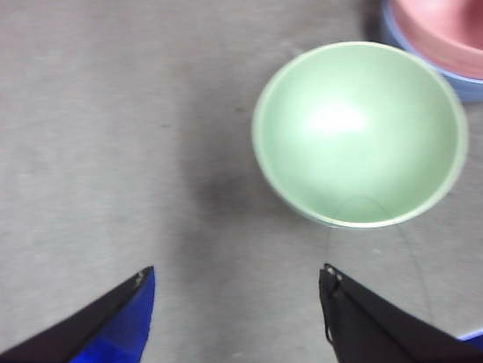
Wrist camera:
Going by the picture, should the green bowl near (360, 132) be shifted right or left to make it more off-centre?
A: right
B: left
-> A
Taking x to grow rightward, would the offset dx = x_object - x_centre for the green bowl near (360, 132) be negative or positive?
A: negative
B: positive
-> B
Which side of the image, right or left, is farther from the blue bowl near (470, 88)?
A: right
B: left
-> B
